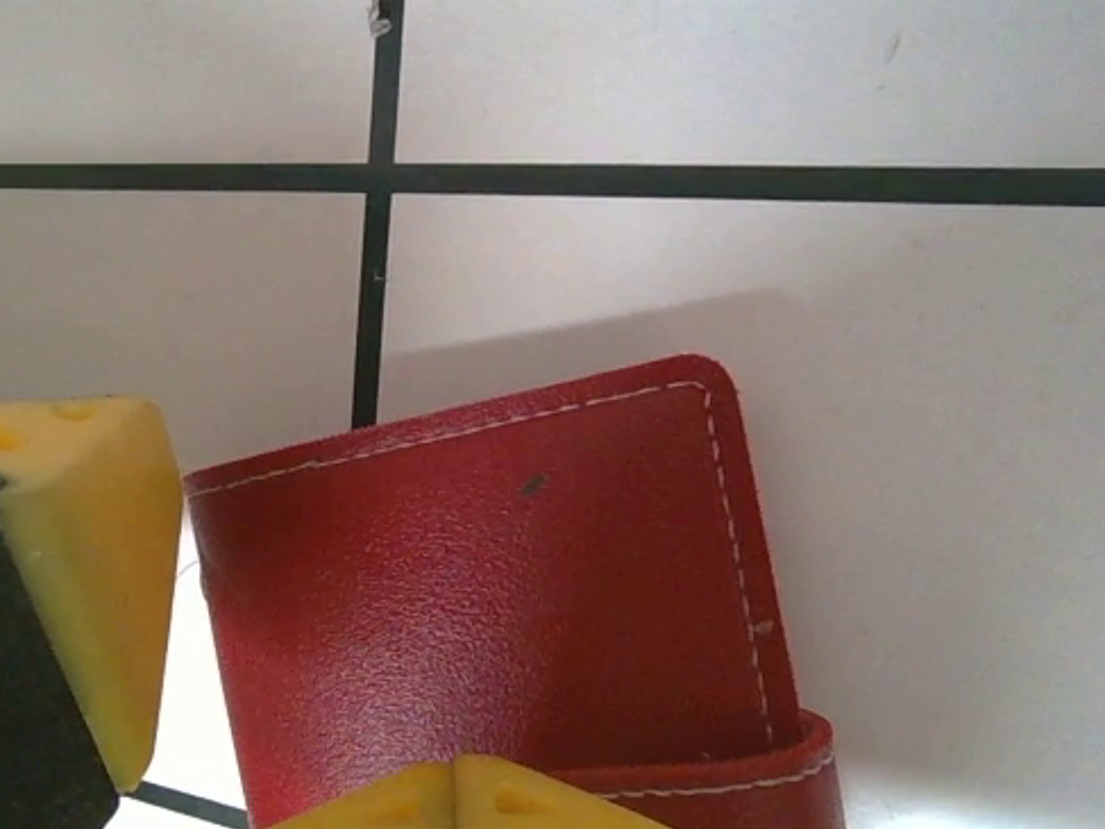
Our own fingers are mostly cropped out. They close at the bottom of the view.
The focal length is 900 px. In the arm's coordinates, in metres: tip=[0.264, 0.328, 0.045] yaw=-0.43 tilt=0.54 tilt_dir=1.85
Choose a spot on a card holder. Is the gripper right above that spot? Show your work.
Card holder: at (504, 607)
Where the gripper would land: (501, 758)
Gap right in the picture ~ 0.001 m
Gap up in the picture ~ 0.018 m
Picture right, in the arm's axes = (cos(yaw), sin(yaw)) = (cos(-0.43), sin(-0.43)) = (0.909, -0.417)
Picture up, in the arm's axes = (-sin(yaw), cos(yaw)) = (0.417, 0.909)
Move = gap right * picture right + gap up * picture up = 0.001 * (0.909, -0.417) + 0.018 * (0.417, 0.909) = (0.008, 0.016) m
Goal = tip + move = (0.264, 0.328) + (0.008, 0.016) = (0.272, 0.344) m
Length of the move = sqrt(0.008**2 + 0.016**2) = 0.018 m
Lined up (within 0.02 m)? 0.018 < 0.02, so yes
